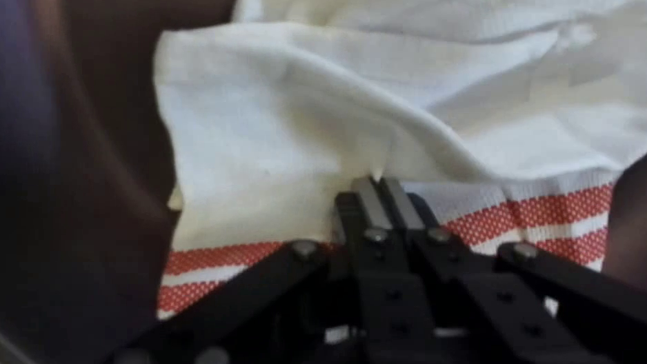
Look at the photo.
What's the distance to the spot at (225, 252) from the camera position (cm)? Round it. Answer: 16 centimetres
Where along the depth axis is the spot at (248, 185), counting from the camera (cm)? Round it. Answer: 15 centimetres
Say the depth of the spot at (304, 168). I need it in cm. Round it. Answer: 16 centimetres
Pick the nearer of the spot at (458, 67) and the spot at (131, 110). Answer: the spot at (458, 67)
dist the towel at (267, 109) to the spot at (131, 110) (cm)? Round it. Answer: 6 centimetres
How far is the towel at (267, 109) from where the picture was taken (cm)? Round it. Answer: 15 centimetres
